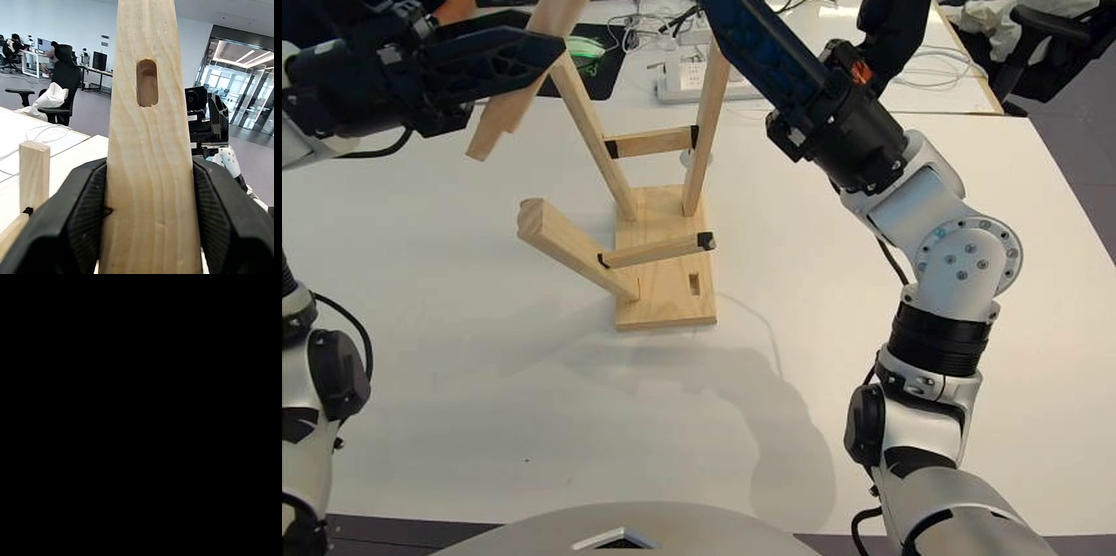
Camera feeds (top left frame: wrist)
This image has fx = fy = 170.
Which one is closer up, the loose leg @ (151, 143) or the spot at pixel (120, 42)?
loose leg @ (151, 143)

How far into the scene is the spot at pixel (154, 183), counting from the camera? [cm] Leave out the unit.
7.5

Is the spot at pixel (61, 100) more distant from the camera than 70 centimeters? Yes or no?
Yes

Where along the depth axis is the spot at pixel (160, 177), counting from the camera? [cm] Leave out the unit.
7.6

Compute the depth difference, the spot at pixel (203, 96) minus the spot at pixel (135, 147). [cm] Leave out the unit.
14.1

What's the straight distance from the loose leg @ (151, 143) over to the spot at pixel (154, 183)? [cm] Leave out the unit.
1.9

